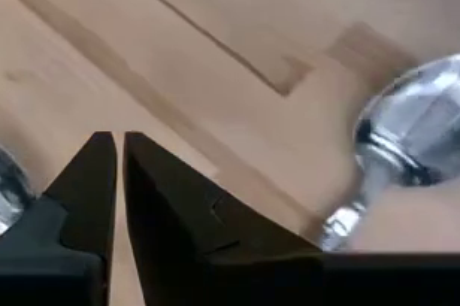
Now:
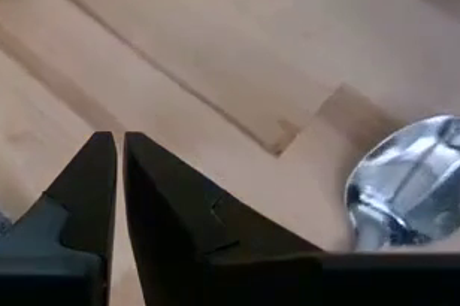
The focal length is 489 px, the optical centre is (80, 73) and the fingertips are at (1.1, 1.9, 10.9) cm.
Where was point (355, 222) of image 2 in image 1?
[361, 162]
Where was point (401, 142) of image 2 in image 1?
[418, 80]
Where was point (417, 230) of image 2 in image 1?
[429, 170]
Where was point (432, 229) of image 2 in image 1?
[445, 168]
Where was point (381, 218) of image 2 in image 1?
[391, 158]
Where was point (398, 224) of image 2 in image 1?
[408, 165]
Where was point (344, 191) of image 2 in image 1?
[352, 131]
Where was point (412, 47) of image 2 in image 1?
out of view
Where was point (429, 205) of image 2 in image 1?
[444, 143]
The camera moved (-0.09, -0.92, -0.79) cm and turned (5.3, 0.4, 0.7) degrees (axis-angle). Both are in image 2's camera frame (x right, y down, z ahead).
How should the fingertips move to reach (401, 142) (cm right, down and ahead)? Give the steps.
In image 1: (418, 80)
Lens distortion: small
Corrected for the turn = (418, 80) rotated by (-5.3, -0.4, -0.7) degrees = (415, 121)
Disparity in y = 121 − 142 = -21 px
Pixels from centre = 121 − 73 = 48 px
Depth = (focal length × move down − pixels from centre × move ahead) ÷ disparity = (489 × (-0.92) − 48 × (-0.79)) ÷ (-21) = (-449.88 − (-37.92)) ÷ (-21) = -411.96 ÷ (-21) = 19.6 cm
Right of the camera = (x − centre x) × depth ÷ focal length = (401 − 80) × 19.6 ÷ 489 = 12.9 cm
Down from the camera = (y − centre y) × depth ÷ focal length = (142 − 73) × 19.6 ÷ 489 = 2.8 cm
Offset = (right, down, depth) − fingertips = (12.9, 2.8, 19.6) − (1.1, 1.9, 10.9) = (11.8, 0.9, 8.7) cm
Would the fingertips close on that exact spot? no
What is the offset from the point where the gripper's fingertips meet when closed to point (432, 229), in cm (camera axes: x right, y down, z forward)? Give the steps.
In image 1: (445, 168)
Lens distortion: small
Corrected for the turn = (445, 168) rotated by (-5.3, -0.4, -0.7) degrees = (449, 211)
Disparity in y = 211 − 229 = -18 px
Pixels from centre = 211 − 73 = 138 px
Depth = (focal length × move down − pixels from centre × move ahead) ÷ disparity = (489 × (-0.92) − 138 × (-0.79)) ÷ (-18) = (-449.88 − (-109.02)) ÷ (-18) = -340.86 ÷ (-18) = 18.9 cm
Right of the camera ≈ 13.8 cm
Down from the camera ≈ 6.1 cm
Offset = (right, down, depth) − fingertips = (13.8, 6.1, 18.9) − (1.1, 1.9, 10.9) = (12.7, 4.2, 8.0) cm
Would the fingertips close on that exact spot? no
